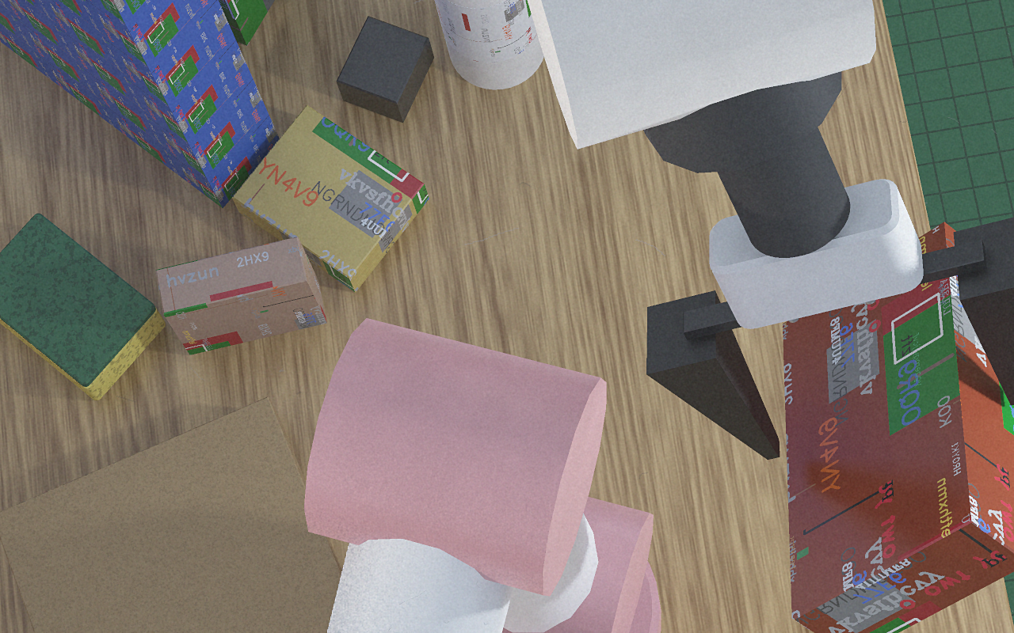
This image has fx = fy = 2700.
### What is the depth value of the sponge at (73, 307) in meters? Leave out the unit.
1.58

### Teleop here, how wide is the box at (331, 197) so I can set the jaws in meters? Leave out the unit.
0.09

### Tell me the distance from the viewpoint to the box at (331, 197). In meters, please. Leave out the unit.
1.60

